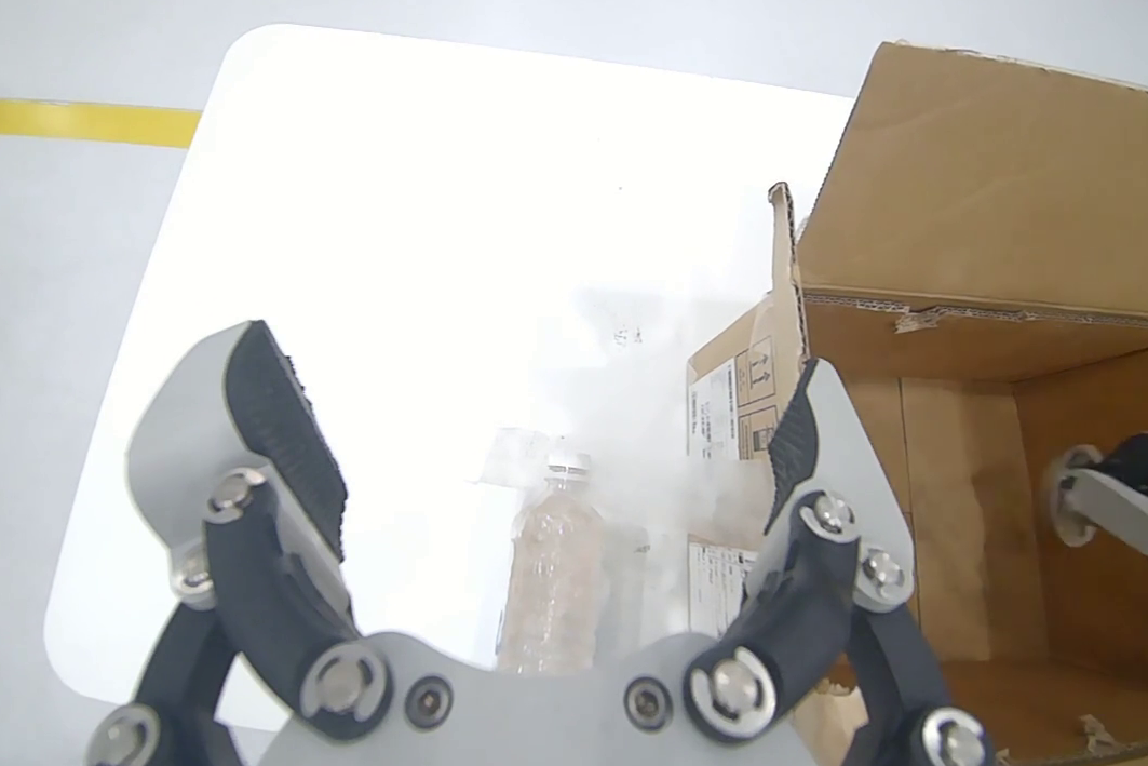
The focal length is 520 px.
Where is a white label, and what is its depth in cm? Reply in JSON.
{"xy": [718, 569], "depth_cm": 34.2}
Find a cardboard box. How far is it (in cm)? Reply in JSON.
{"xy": [1021, 264], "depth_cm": 26.3}
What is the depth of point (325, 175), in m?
0.456
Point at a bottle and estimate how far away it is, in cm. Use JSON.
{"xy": [555, 601], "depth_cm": 35.1}
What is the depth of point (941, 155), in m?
0.229
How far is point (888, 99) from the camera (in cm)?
21.5
